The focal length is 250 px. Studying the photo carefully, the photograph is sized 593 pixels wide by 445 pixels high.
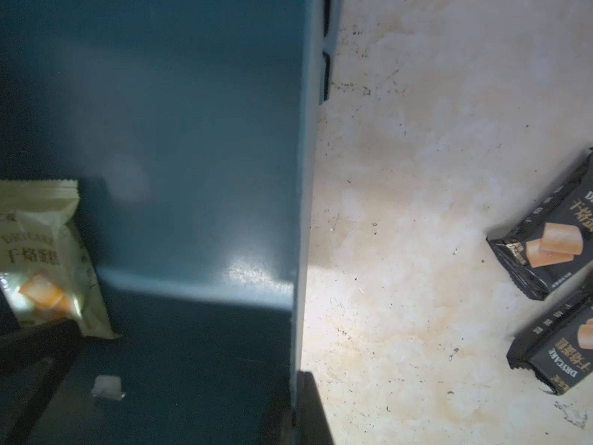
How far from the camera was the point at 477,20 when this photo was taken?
0.16m

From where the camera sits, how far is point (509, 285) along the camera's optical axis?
7.16 inches

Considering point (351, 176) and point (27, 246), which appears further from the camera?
point (351, 176)

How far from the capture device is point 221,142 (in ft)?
0.42

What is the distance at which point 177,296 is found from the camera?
0.483ft

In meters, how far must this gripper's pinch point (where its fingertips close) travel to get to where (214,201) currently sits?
0.09

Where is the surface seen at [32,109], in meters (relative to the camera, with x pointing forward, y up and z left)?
(0.132, 0.056, 0.140)

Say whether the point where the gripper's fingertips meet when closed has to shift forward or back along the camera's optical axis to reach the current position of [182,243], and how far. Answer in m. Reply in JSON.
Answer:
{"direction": "forward", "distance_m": 0.049}

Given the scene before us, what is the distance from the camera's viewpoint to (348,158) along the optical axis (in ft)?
0.59

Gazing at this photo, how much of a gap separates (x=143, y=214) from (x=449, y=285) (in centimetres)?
21.2

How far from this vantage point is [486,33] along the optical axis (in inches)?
6.20

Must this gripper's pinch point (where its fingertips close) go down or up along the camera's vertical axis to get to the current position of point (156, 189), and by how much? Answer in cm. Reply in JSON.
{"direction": "up", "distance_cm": 7.1}

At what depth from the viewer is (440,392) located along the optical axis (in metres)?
0.20

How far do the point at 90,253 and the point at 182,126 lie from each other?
0.09 meters

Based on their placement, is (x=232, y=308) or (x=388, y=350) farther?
(x=388, y=350)

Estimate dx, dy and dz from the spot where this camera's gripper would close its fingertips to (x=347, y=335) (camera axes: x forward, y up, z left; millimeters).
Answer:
(112, -33, -38)

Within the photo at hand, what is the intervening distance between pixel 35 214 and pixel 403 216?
0.709 ft

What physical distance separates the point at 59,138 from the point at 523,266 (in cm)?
28.9

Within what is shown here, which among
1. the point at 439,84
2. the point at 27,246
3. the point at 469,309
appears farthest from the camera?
the point at 469,309

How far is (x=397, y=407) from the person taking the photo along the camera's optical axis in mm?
210

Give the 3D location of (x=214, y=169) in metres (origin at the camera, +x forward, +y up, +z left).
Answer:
(0.133, 0.026, 0.044)

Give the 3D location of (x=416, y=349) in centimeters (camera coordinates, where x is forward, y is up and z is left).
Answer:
(19.9, -9.5, -9.6)

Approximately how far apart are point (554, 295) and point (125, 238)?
0.29 m

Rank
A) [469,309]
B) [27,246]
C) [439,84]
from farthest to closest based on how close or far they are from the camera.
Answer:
[469,309]
[439,84]
[27,246]

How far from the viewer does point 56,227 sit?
125 mm

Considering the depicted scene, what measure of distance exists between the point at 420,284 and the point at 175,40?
0.21 meters

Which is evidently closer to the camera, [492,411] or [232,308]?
[232,308]
